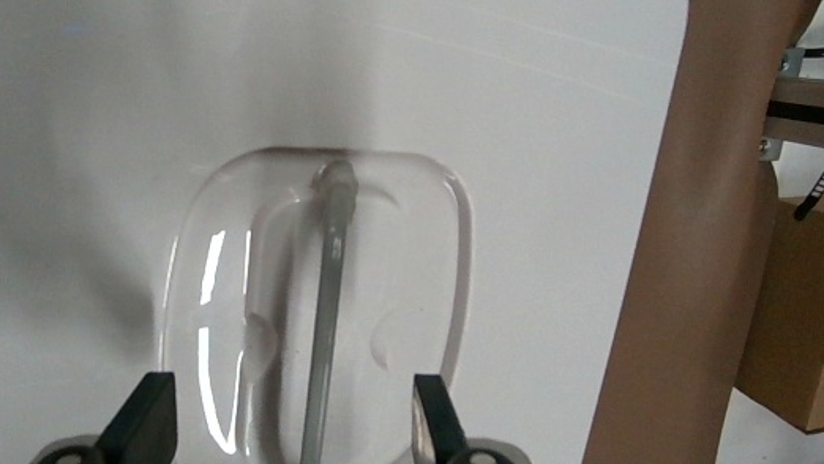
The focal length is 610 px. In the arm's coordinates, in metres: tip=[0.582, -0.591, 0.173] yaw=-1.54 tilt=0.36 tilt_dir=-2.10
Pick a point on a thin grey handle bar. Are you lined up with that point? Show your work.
Thin grey handle bar: at (330, 327)
Going straight down, the gripper lands at: (272, 373)
Error right in the image ~ 0.016 m
Error up in the image ~ 0.018 m
Image right, in the arm's axes = (cos(yaw), sin(yaw)) = (cos(-1.54), sin(-1.54)) = (0.031, -1.000)
Image up, in the arm's axes = (-sin(yaw), cos(yaw)) = (1.000, 0.031)
Move = error right * image right + error up * image up = 0.016 * (0.031, -1.000) + 0.018 * (1.000, 0.031) = (0.018, -0.015) m
Target = tip + move = (0.582, -0.591) + (0.018, -0.015) = (0.600, -0.606) m
Length of the move = sqrt(0.018**2 + (-0.015)**2) = 0.023 m
Lined up (within 0.02 m)? 0.023 >= 0.02, so no
